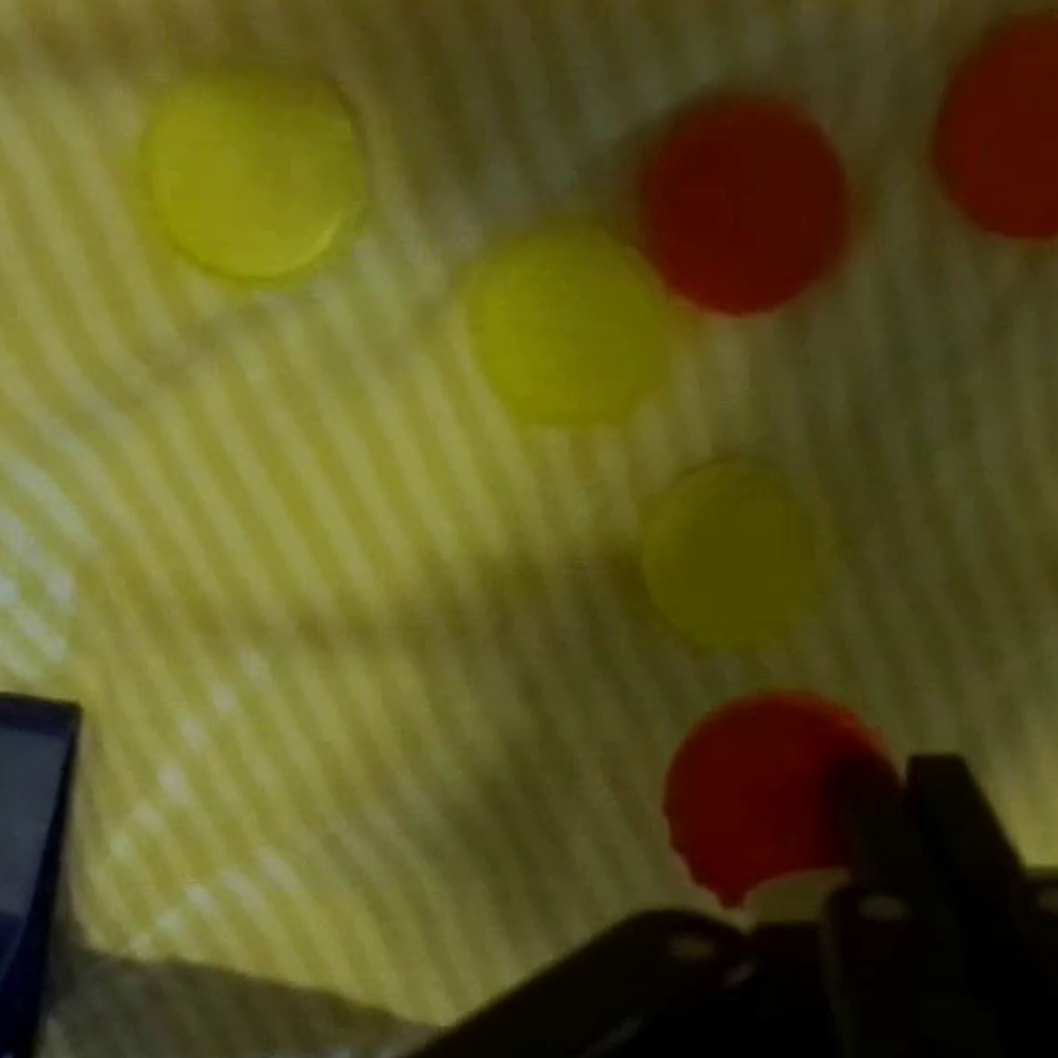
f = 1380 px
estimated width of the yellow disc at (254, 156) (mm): 30
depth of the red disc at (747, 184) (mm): 208
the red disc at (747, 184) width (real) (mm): 32
